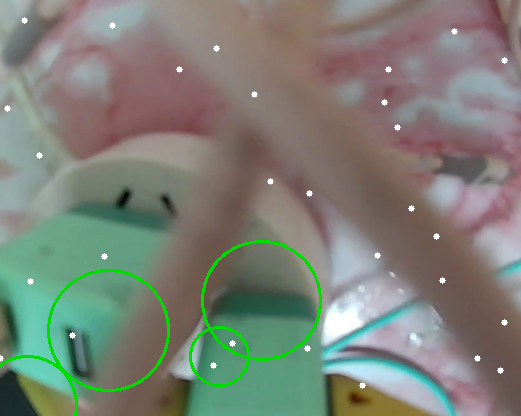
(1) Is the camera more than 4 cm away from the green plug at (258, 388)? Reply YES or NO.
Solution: YES.
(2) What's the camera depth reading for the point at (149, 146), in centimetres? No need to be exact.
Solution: 12
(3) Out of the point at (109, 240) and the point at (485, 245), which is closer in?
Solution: point at (109, 240)
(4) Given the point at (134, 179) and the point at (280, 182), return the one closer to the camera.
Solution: point at (134, 179)
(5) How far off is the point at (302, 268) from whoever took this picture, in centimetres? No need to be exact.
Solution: 11
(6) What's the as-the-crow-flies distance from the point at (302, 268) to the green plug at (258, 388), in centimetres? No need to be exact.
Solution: 4
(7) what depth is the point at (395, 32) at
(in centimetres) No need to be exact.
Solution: 12
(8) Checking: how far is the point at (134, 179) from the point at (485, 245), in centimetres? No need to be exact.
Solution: 12
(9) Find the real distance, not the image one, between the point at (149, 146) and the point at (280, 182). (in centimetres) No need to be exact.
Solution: 4
